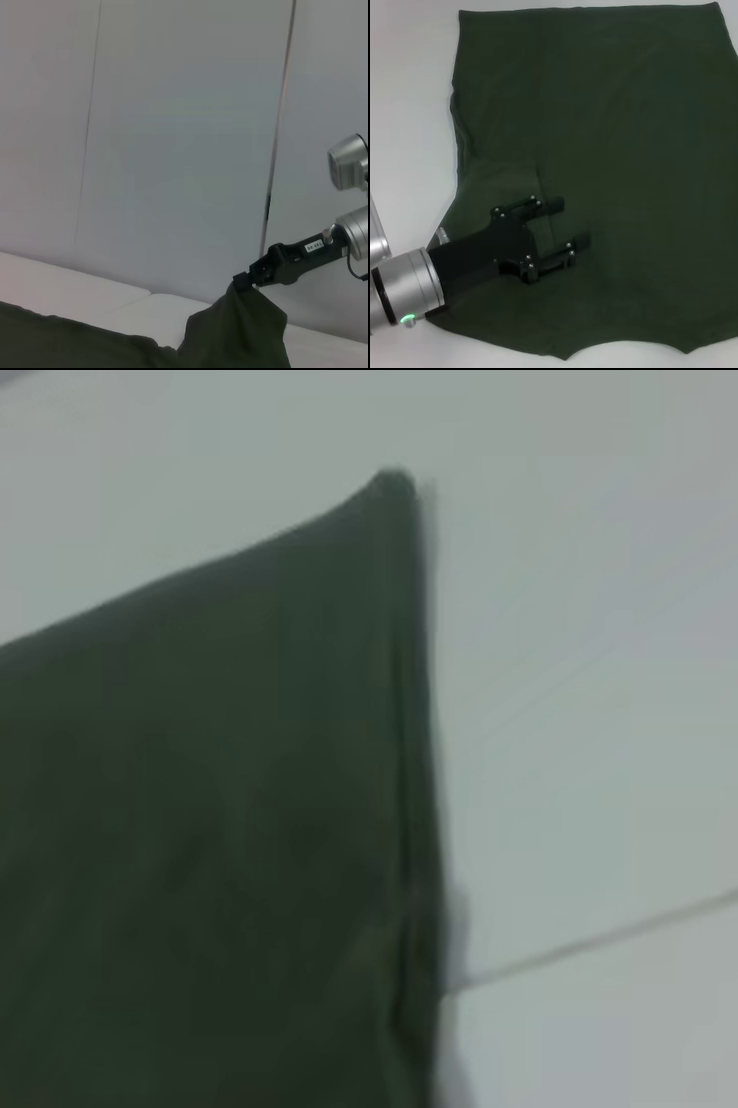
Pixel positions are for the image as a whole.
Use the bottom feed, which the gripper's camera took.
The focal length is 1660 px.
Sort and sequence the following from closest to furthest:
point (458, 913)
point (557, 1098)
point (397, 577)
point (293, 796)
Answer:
1. point (557, 1098)
2. point (458, 913)
3. point (293, 796)
4. point (397, 577)

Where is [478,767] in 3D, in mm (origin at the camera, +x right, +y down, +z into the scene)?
(30, 8, 461)

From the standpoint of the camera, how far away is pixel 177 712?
1.820 feet

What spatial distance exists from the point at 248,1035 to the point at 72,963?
7.8 cm

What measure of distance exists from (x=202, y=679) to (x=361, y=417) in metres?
0.168

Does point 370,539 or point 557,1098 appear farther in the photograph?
point 370,539

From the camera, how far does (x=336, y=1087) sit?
385 millimetres

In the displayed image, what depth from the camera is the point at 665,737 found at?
43.7 cm

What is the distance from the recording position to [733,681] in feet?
1.455

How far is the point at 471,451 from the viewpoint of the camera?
61.4 cm

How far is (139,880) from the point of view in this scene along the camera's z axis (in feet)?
1.595

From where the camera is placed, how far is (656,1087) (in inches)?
13.70

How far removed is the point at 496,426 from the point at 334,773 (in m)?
0.192

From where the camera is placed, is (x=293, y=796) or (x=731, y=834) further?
(x=293, y=796)

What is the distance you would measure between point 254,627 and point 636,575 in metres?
0.142

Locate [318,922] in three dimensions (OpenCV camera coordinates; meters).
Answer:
(-0.013, 0.048, 0.436)

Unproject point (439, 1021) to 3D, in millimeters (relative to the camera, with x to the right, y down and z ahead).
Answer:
(16, 66, 389)

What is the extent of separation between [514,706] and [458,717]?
0.017 metres

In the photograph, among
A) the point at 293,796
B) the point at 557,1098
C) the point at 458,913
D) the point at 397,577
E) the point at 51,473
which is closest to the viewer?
the point at 557,1098

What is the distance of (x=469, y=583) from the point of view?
0.542 m

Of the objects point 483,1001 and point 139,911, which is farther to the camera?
point 139,911

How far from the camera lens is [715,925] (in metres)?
0.378

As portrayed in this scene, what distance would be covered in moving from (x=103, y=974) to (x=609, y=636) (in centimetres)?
17.3
